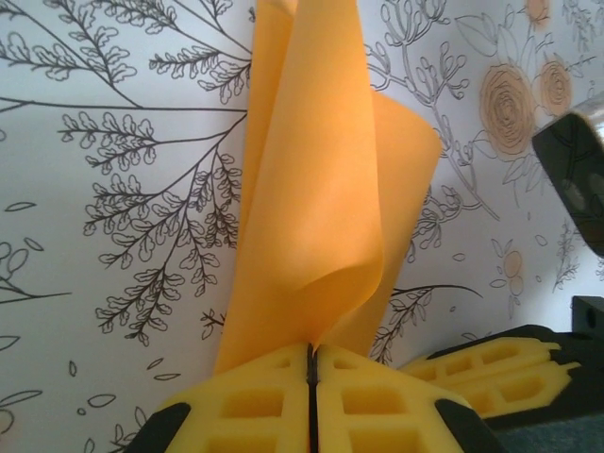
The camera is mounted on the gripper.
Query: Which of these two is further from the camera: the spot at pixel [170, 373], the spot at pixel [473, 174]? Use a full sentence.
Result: Of the pair the spot at pixel [170, 373] and the spot at pixel [473, 174], the one farther out is the spot at pixel [473, 174].
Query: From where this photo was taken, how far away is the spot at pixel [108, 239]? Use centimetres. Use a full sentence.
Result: In this image, the depth of the spot at pixel [108, 239] is roughly 8.2 centimeters.
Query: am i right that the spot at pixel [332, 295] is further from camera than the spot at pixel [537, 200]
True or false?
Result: false
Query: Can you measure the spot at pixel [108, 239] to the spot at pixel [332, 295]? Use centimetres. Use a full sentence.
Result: Taking depth into account, the spot at pixel [108, 239] and the spot at pixel [332, 295] are 5.7 centimeters apart.
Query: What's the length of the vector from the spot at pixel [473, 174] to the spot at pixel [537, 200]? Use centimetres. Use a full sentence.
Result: Going straight from the spot at pixel [473, 174] to the spot at pixel [537, 200] covers 4.7 centimeters.
